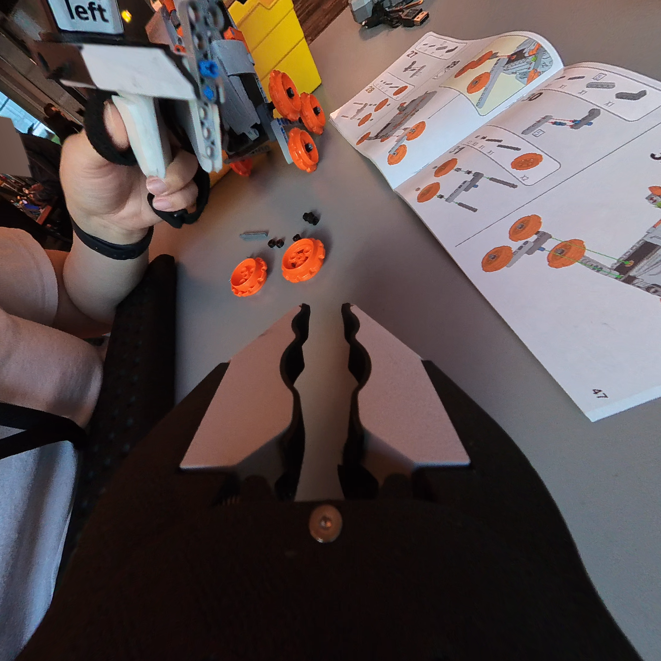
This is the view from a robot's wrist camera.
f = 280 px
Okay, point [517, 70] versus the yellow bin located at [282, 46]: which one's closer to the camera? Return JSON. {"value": "point [517, 70]"}
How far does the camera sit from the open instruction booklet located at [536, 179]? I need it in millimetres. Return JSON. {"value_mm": 152}
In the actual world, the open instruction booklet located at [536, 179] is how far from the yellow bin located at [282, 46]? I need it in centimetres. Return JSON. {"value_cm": 36.1}
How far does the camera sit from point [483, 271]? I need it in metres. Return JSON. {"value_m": 0.148}
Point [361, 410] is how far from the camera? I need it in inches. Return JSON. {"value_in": 3.0}
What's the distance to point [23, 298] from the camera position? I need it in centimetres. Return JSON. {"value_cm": 30.0}
